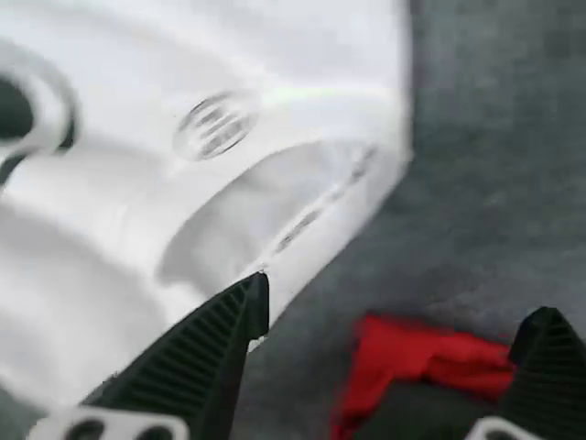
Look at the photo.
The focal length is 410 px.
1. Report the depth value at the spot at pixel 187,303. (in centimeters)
I'd estimate 20.2 cm.
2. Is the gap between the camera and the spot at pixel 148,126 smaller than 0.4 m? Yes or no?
yes
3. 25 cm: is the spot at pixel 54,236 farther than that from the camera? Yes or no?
no
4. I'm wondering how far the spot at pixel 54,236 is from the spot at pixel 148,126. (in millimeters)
It comes to 69 mm.
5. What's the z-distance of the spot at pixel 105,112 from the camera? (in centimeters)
16.8 cm from the camera.
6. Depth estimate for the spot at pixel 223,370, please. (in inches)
I'd estimate 3.7 in.
